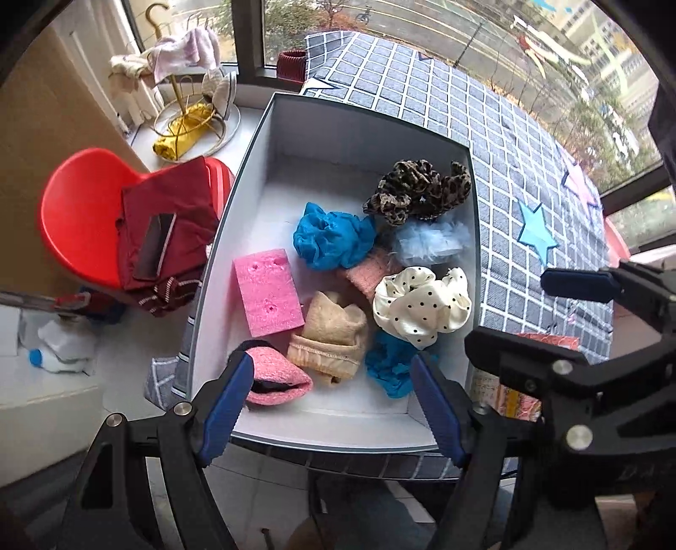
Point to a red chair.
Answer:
(80, 211)

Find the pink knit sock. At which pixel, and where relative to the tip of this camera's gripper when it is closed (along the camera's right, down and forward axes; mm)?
(274, 376), offset (-43, 33, 56)

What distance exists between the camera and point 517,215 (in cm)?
33.2

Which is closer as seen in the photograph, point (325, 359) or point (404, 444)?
point (404, 444)

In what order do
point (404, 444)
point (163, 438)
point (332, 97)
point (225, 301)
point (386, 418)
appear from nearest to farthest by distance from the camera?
point (163, 438) < point (404, 444) < point (225, 301) < point (386, 418) < point (332, 97)

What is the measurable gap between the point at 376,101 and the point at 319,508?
2.491 feet

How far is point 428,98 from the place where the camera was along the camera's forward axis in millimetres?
346

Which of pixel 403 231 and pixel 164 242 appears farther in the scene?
pixel 164 242

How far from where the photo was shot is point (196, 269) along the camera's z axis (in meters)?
0.481

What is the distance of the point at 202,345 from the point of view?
16.2 centimetres

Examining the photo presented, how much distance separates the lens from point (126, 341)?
0.692 metres

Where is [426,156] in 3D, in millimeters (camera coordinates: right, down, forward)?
(104, -144, 244)

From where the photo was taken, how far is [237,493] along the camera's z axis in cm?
67.3

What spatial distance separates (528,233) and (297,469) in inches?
36.28

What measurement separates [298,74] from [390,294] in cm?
96.4

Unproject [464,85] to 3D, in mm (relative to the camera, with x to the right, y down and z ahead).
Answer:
(279, -424, 364)

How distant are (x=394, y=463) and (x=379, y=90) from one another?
52.8 cm

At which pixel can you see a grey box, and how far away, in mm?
(359, 136), 237 mm

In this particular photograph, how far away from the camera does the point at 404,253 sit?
0.217 meters

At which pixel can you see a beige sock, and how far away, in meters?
(333, 334), 0.212 meters

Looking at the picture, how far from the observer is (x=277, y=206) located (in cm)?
27.2

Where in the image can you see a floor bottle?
(59, 351)

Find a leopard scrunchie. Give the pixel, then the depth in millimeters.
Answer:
(418, 191), 185 millimeters
